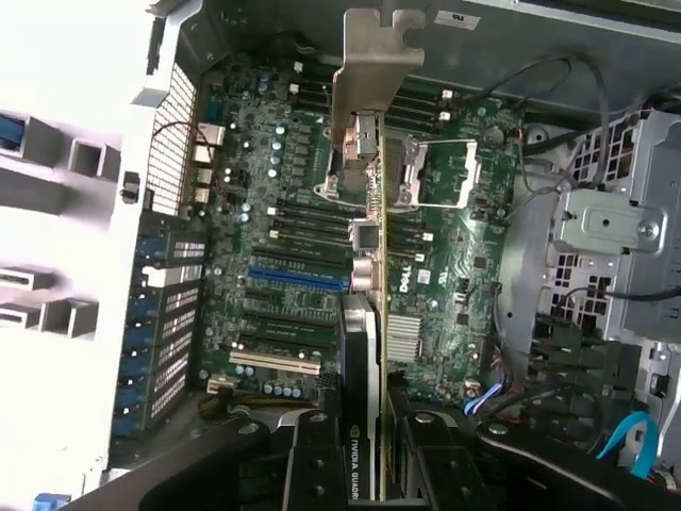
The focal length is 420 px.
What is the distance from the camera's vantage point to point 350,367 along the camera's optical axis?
136 mm

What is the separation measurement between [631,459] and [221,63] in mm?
493

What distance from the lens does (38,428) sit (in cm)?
41.9

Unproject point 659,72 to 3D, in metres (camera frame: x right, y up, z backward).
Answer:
(0.250, 0.147, -0.324)

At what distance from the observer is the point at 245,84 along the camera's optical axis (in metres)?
0.401

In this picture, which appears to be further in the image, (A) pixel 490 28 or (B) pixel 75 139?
(B) pixel 75 139

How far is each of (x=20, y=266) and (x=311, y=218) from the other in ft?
0.960

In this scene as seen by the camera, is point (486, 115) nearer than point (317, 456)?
No

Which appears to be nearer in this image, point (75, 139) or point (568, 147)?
point (75, 139)

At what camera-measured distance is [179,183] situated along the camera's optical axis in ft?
1.155

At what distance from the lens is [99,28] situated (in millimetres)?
410

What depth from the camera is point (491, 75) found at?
0.372 meters

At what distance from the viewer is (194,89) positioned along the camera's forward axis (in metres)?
0.356

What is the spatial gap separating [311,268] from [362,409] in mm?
278

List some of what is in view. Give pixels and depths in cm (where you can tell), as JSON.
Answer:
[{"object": "CPU socket", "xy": [437, 175], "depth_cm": 41.2}, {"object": "gpu", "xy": [374, 287]}, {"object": "silver end bracket", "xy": [371, 64]}]

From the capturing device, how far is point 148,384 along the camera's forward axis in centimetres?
29.8

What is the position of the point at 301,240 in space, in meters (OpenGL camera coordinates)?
(-0.036, 0.020, -0.406)

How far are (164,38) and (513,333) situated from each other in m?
0.402
